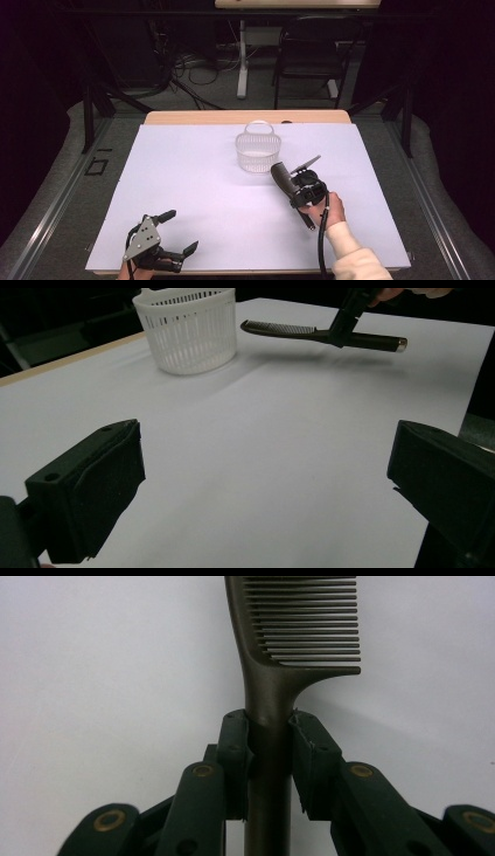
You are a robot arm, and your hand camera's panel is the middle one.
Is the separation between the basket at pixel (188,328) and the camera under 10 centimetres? no
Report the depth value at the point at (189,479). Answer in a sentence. I'd say 21.1 centimetres.
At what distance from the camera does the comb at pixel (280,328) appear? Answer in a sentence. I'd estimate 35.3 centimetres.
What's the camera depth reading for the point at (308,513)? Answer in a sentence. I'd say 18.2 centimetres.
